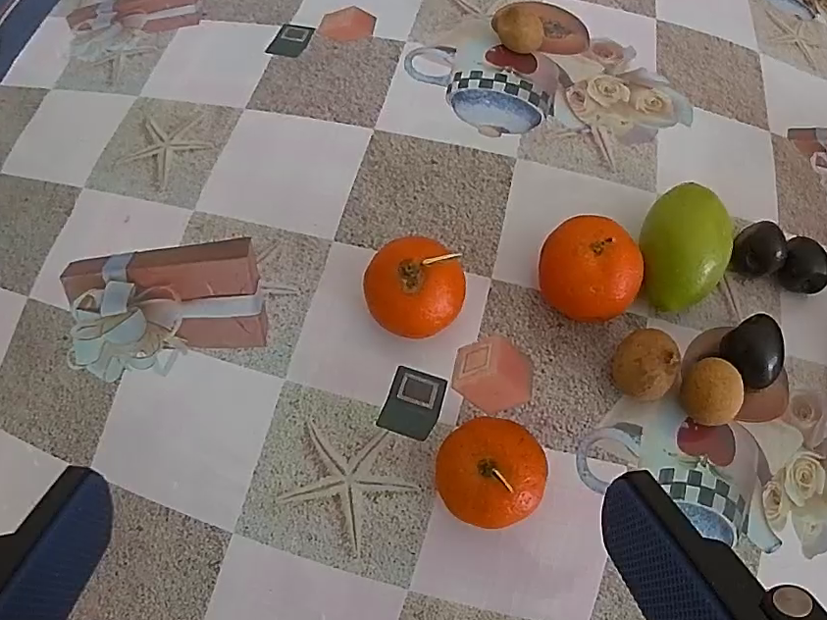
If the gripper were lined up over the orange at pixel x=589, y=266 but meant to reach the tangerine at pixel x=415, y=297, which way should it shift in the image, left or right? left
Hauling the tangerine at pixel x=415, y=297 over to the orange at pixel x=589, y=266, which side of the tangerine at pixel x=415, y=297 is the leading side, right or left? right
